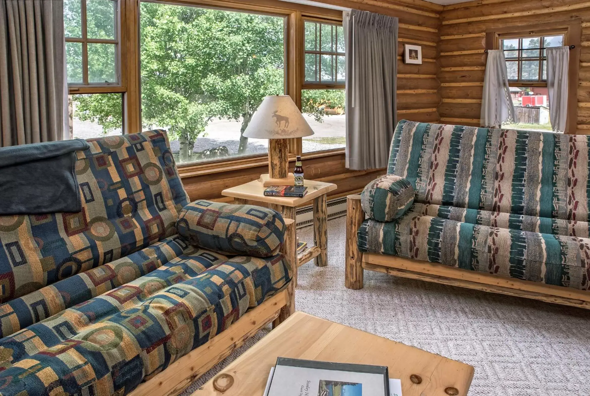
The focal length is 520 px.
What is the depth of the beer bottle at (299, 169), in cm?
319.3
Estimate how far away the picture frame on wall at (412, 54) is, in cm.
551.6
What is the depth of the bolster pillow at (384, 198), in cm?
288.3
